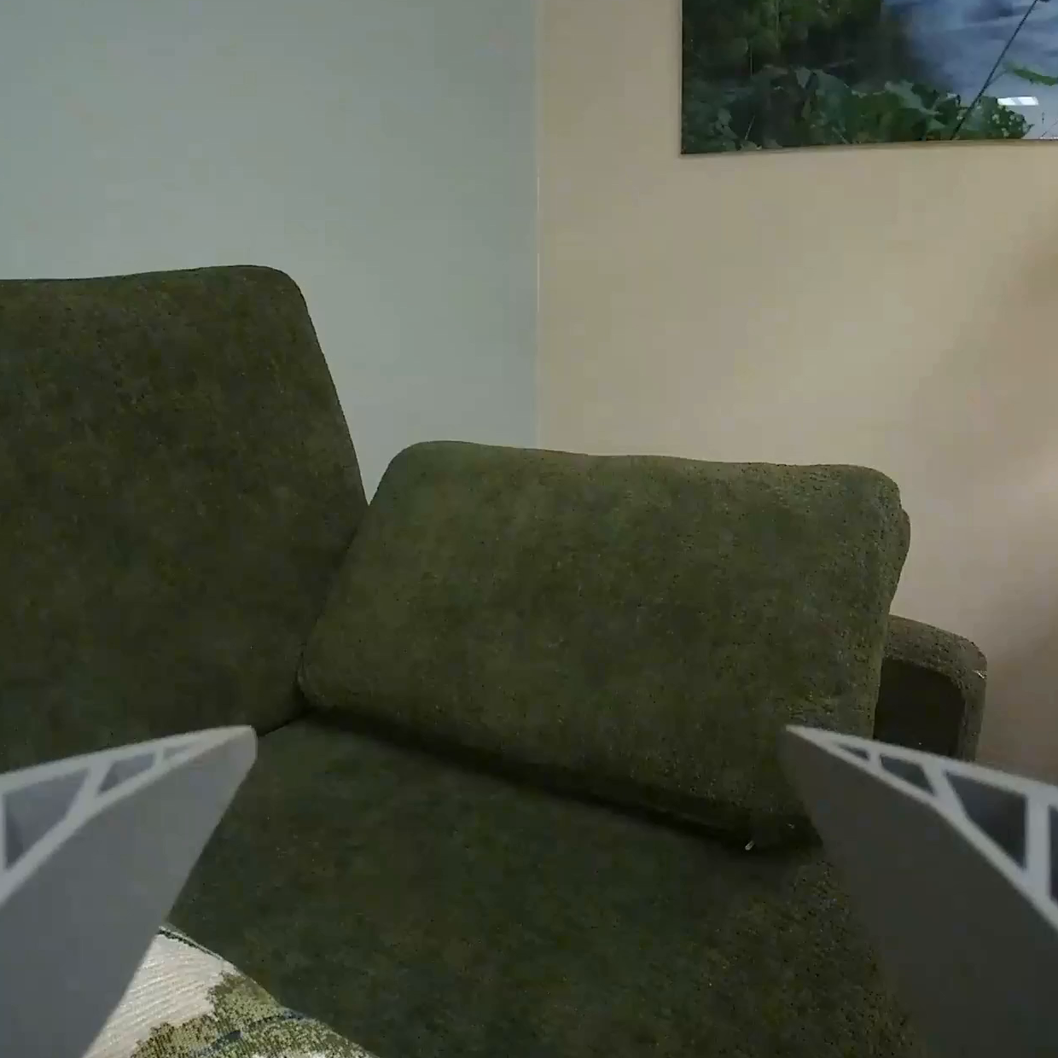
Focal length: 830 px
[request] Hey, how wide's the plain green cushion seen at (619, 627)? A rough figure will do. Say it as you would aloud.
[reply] Twenty-six centimetres.
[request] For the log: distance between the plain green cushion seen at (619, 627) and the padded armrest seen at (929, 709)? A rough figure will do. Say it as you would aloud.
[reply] Twenty-six centimetres.
